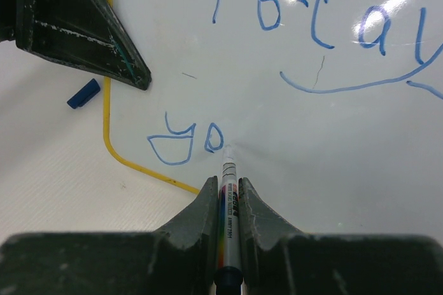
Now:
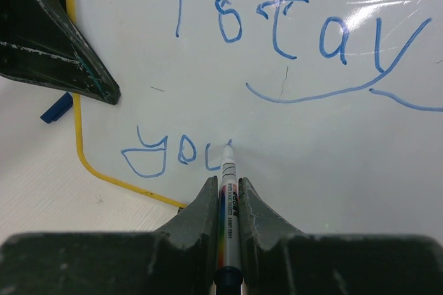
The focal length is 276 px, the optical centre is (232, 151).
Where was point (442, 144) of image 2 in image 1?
out of view
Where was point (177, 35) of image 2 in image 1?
[213, 21]
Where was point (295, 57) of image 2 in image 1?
[333, 47]
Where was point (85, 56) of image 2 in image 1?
[120, 40]
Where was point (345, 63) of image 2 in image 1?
[384, 54]
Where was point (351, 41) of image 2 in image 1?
[392, 31]
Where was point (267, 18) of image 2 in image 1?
[307, 5]
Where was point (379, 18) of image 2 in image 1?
[423, 8]
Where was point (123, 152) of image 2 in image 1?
[149, 139]
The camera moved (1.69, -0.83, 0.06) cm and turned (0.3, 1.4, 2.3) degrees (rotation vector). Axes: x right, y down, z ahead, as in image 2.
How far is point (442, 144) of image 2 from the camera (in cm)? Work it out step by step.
Same point in image 1: out of view, so can't triangulate
Estimated depth ≈ 18.3 cm
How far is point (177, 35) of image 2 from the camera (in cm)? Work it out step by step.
Same point in image 1: (213, 21)
Lens distortion: small
Corrected for the turn = (213, 21) rotated by (-0.3, -1.4, -2.3) degrees = (201, 23)
Disparity in x = 201 - 177 = 24 px
Pixels from centre = 201 - 232 = -31 px
Depth = (focal length · move right - pixels from centre · move ahead) / disparity = (276 · 1.69 - (-31) · 0.06) / 24 = (466.44 - (-1.86)) / 24 = 468.3 / 24 = 19.5 cm
